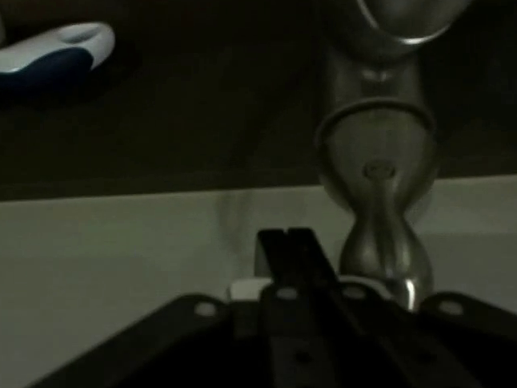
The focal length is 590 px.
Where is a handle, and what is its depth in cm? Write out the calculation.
Location: (54, 58)
Edges: (24, 40), (31, 90)
Size in pixels = sqrt((31 - 24)**2 + (90 - 40)**2) = 50 px
True size ~ 3.1 cm
Depth = focal length * true size / size in pixels = 590 * 3.1 / 50 = 36.6 cm
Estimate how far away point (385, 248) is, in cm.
21.4
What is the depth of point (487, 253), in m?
0.325
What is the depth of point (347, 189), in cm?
23.3
